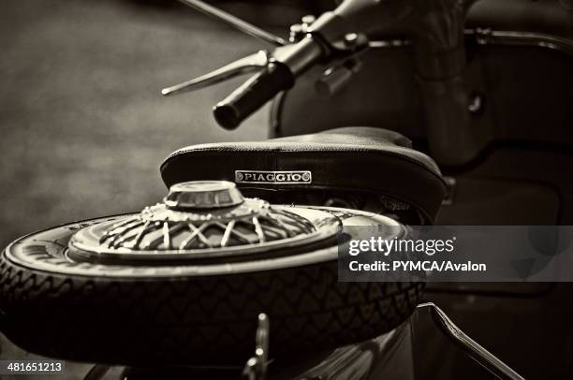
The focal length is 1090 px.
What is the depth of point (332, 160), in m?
1.117
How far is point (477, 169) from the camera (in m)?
1.487
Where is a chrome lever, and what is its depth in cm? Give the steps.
Location: (221, 74)
Opposite edges: (162, 95), (268, 57)
Size in pixels = √((268 − 162)² + (95 − 57)²) = 113 px
True size ≈ 14.2 cm
Distance from the camera = focal length × true size ÷ size in pixels = 1090 × 14.2 ÷ 113 = 137.0 cm
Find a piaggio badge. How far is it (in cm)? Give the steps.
Location: (272, 177)
Opposite edges: (235, 177), (312, 177)
Size in pixels = 312 − 235 = 77 px
True size ≈ 8.0 cm
Distance from the camera = focal length × true size ÷ size in pixels = 1090 × 8.0 ÷ 77 = 113.2 cm
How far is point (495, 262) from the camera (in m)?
1.465
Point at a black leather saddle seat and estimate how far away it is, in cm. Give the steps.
Location: (318, 166)
Opposite edges: (167, 157), (439, 171)
Size in pixels = √((439 − 167)² + (171 − 157)²) = 272 px
True size ≈ 28.3 cm
Distance from the camera = focal length × true size ÷ size in pixels = 1090 × 28.3 ÷ 272 = 113.4 cm
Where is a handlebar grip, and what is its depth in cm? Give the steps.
Location: (253, 95)
Opposite edges: (217, 122), (288, 68)
Size in pixels = √((288 − 217)² + (122 − 68)²) = 89 px
True size ≈ 10.3 cm
Distance from the camera = focal length × true size ÷ size in pixels = 1090 × 10.3 ÷ 89 = 126.1 cm
